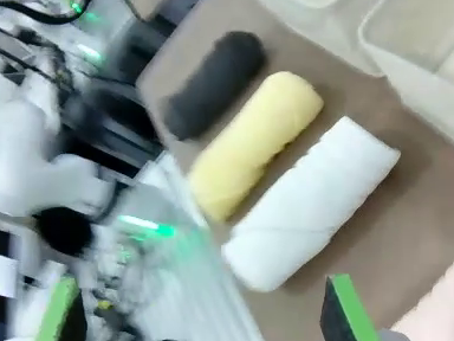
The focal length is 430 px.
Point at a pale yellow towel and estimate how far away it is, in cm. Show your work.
Location: (284, 104)
Edge pixels: (198, 204), (305, 80)
Span in pixels = sqrt((305 - 198)^2 + (204 - 80)^2) = 164 px
Physical span ≈ 21.5 cm
Distance = focal length * physical span / span in pixels = 430 * 21.5 / 164 = 56.4 cm
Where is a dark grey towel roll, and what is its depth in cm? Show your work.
Location: (237, 57)
Edge pixels: (173, 132), (254, 37)
Span in pixels = sqrt((254 - 173)^2 + (132 - 37)^2) = 125 px
Physical span ≈ 21.1 cm
Distance = focal length * physical span / span in pixels = 430 * 21.1 / 125 = 72.6 cm
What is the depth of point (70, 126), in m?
1.862
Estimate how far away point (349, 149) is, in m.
0.416
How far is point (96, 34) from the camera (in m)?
2.156
